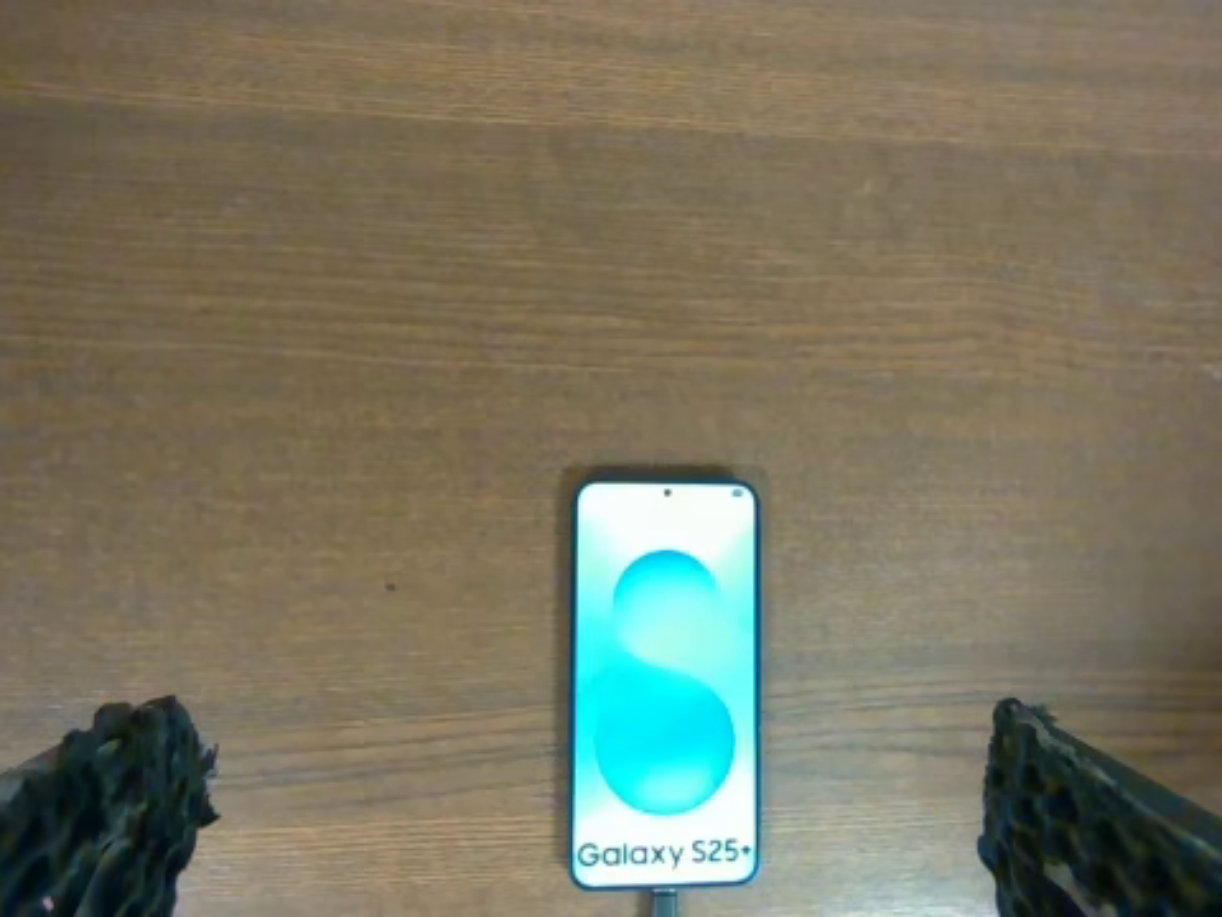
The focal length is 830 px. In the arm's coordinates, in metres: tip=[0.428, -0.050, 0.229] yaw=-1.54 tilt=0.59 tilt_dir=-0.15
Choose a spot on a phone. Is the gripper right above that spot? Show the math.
Phone: pixel (668, 533)
Where the gripper would land: (537, 616)
Offset right in the image ≈ 0.051 m
Offset up in the image ≈ 0.033 m
Image right, in the arm's axes = (cos(yaw), sin(yaw)) = (cos(-1.54), sin(-1.54)) = (0.031, -1.000)
Image up, in the arm's axes = (-sin(yaw), cos(yaw)) = (1.000, 0.031)
Move = offset right * image right + offset up * image up = 0.051 * (0.031, -1.000) + 0.033 * (1.000, 0.031) = (0.035, -0.050) m
Goal = tip + move = (0.428, -0.050) + (0.035, -0.050) = (0.463, -0.100) m
Length of the move = sqrt(0.035^2 + (-0.050)^2) = 0.061 m
Lined up (within 0.02 m)? 0.061 >= 0.02, so no
